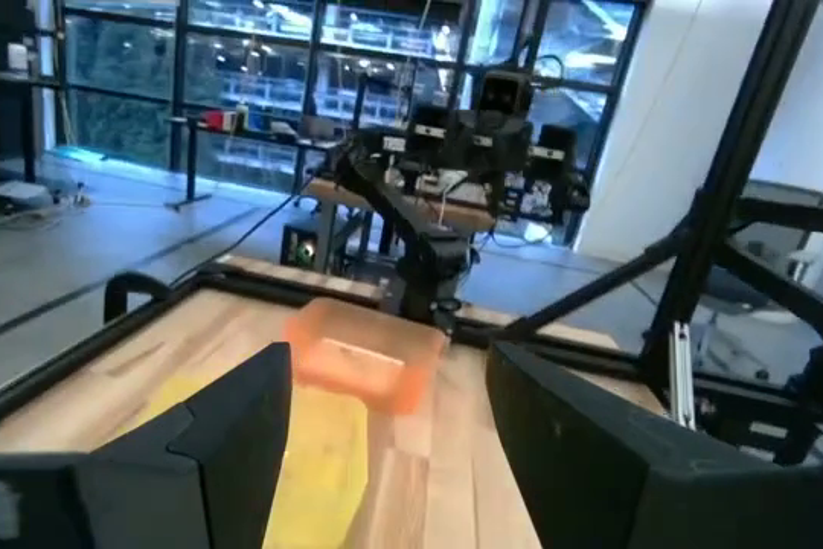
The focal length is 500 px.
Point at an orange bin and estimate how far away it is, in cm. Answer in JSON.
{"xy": [368, 353], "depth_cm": 66.0}
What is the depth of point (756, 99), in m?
0.61
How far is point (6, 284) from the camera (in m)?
2.72
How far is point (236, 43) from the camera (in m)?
4.69
